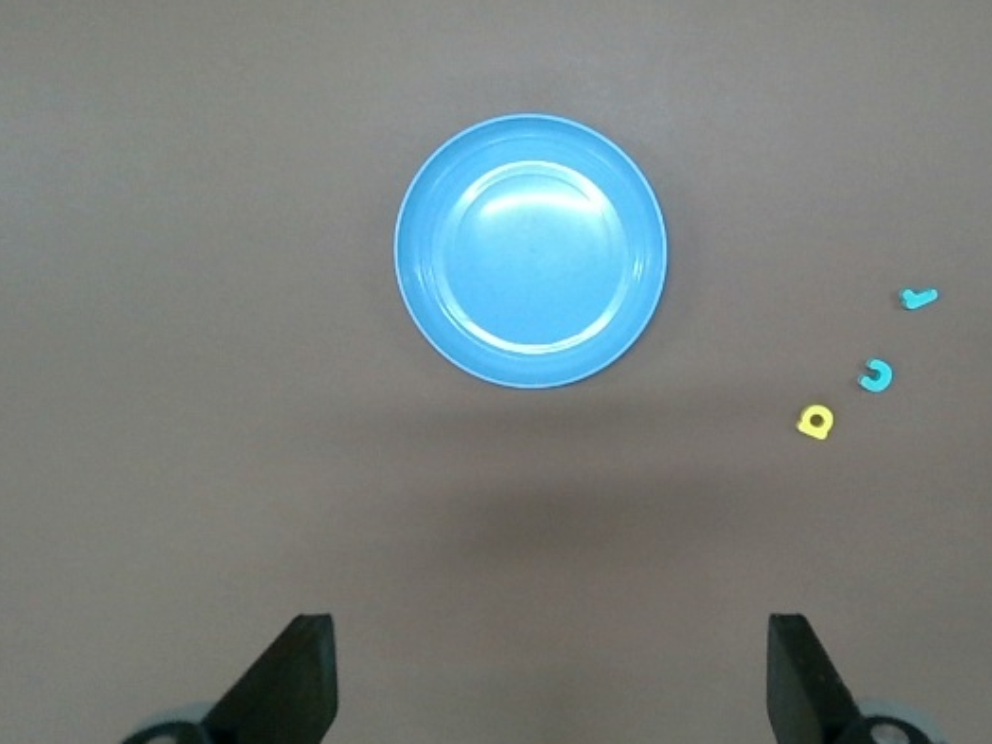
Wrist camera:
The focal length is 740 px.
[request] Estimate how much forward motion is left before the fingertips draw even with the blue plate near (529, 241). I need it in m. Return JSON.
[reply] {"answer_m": 0.396}
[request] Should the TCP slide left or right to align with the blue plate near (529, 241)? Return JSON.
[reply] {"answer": "left"}
